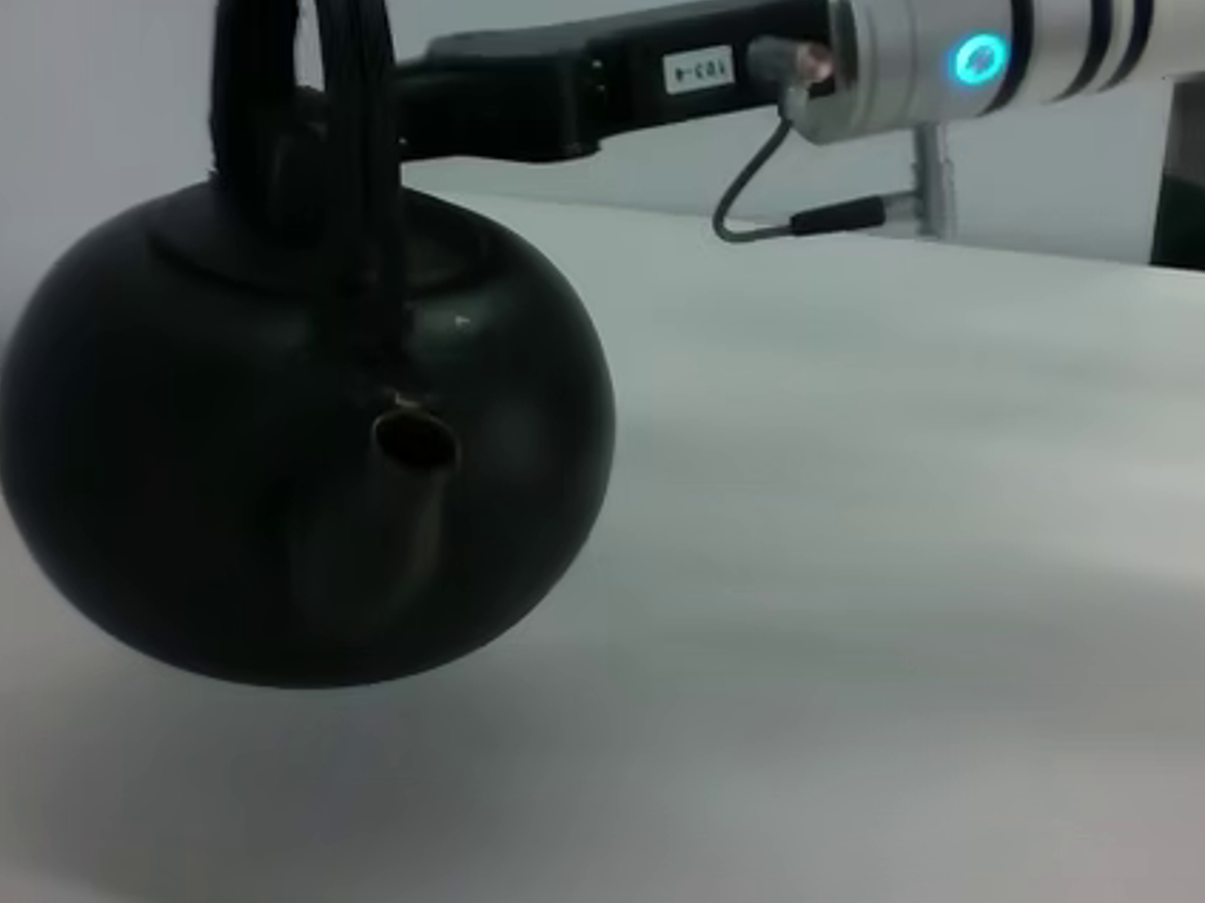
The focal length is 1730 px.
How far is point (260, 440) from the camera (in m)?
0.309
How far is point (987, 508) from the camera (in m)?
0.534
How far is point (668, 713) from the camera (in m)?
0.420
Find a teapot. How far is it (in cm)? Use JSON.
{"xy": [306, 405], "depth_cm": 30.9}
